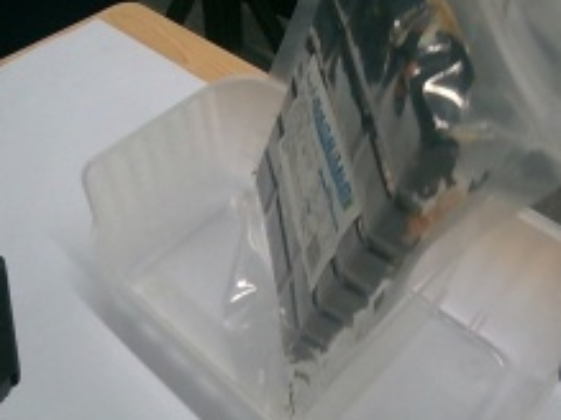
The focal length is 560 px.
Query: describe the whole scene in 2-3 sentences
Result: Translucent plastic bins sit on a white surface with a wooden edge showing behind it. A shiny clear bag with a grey, block-patterned item inside leans at an angle over them. The background past the table is dark, and a black object pokes in at the left edge.
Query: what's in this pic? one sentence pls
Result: A clear plastic bag holding a dark, segmented item with a white label is tilted over translucent plastic bins on a white-topped table.
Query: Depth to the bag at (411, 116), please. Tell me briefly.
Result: Relative to the camera, the bag at (411, 116) sits at a depth of 17.8cm.
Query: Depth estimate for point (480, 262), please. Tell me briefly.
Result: Seen from the camera, point (480, 262) lies at a depth of 30.2cm.
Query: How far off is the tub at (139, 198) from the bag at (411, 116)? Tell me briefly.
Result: From the bag at (411, 116) to the tub at (139, 198) it is 19.9cm.
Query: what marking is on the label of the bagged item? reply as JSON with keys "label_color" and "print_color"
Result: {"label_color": "white", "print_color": "blue"}
